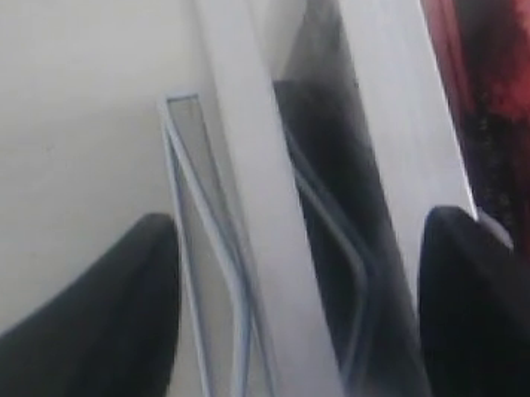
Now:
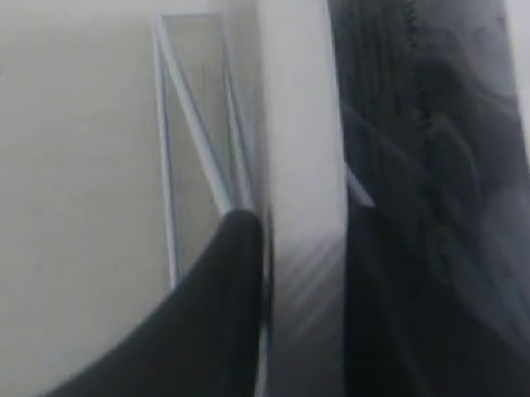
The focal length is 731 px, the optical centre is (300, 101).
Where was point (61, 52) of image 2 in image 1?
[82, 132]
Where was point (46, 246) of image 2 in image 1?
hidden
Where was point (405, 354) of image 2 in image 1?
on the gripper
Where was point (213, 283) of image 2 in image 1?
on the gripper
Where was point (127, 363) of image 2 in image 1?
on the gripper
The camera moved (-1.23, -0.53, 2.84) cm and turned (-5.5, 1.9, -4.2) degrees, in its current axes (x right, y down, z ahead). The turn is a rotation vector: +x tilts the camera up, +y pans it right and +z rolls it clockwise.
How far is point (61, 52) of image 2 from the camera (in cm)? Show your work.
In image 1: (82, 132)
Lens distortion: small
Corrected for the turn = (82, 132) rotated by (5.5, -1.9, 4.2) degrees = (56, 45)
Parallax in y = 45 - 52 = -7 px, too small to triangulate
Estimated depth ≈ 31.2 cm
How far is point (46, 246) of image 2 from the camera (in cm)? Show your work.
In image 1: hidden, so can't triangulate
Estimated depth ≈ 29.8 cm
